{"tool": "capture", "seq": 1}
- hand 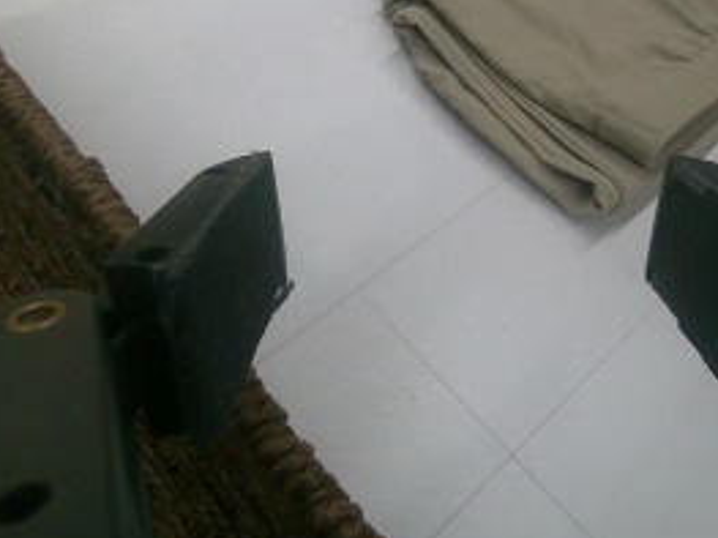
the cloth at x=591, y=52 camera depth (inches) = 11.7
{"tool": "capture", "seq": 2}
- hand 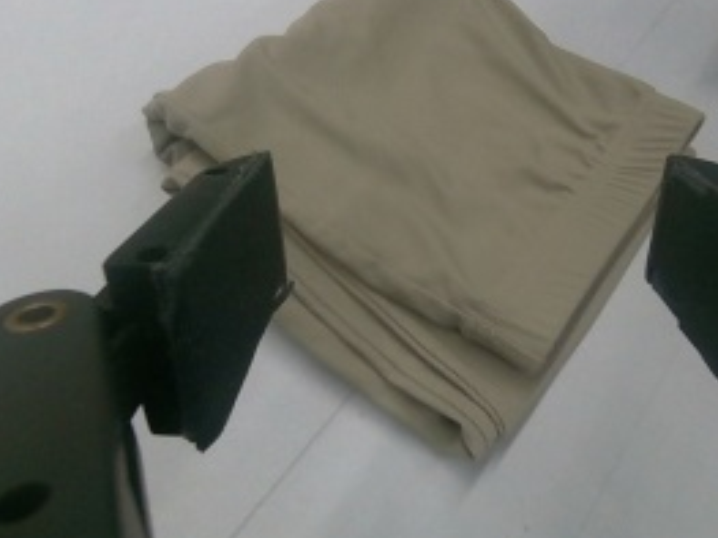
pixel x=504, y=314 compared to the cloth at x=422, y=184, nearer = pixel x=504, y=314
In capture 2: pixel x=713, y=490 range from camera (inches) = 8.1
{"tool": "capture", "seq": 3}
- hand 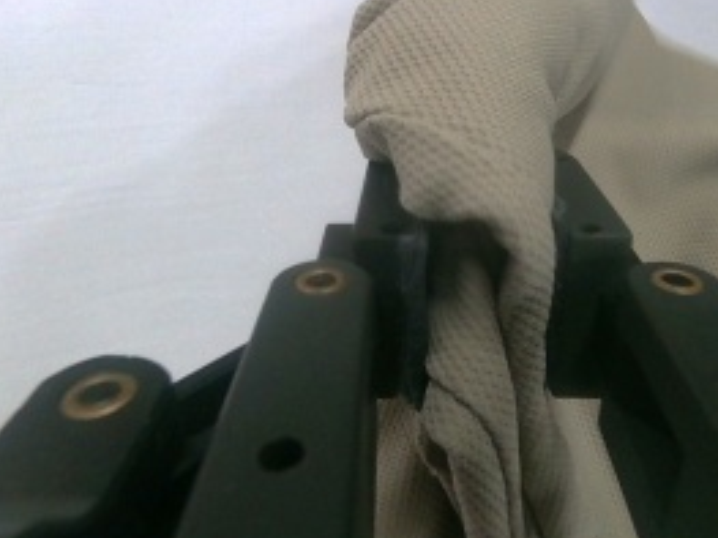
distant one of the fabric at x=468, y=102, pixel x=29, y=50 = pixel x=29, y=50
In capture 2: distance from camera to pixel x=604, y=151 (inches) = 9.4
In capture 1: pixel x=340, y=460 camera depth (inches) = 8.7
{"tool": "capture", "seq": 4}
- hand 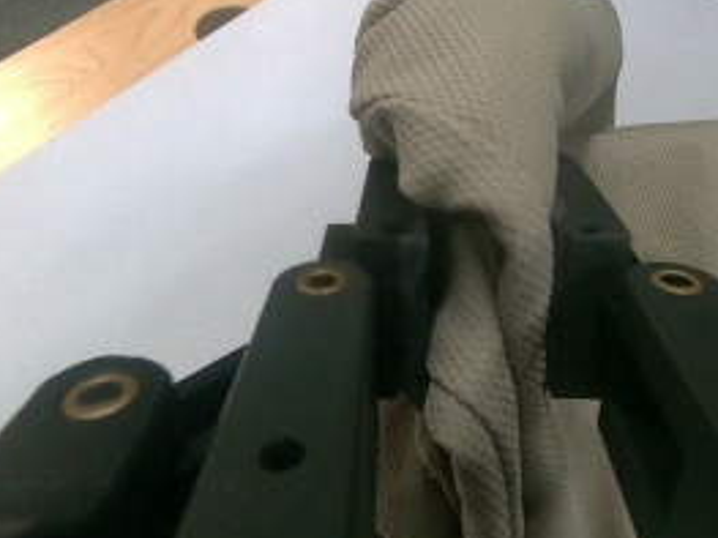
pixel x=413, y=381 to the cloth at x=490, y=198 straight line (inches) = 1.2
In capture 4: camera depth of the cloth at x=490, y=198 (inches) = 3.2
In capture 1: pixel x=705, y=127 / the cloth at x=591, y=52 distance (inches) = 2.8
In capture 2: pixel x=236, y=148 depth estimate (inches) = 8.9
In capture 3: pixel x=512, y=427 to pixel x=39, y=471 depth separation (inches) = 1.1
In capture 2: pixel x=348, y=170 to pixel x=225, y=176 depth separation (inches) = 5.1
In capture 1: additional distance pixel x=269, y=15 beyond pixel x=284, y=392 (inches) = 4.2
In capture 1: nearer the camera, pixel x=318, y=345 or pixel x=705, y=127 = pixel x=318, y=345
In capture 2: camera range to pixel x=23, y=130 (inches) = 10.4
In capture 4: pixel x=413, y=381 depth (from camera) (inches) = 3.5
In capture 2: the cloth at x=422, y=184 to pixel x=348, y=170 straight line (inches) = 1.2
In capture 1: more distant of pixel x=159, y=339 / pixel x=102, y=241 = pixel x=102, y=241
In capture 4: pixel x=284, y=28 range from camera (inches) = 15.3
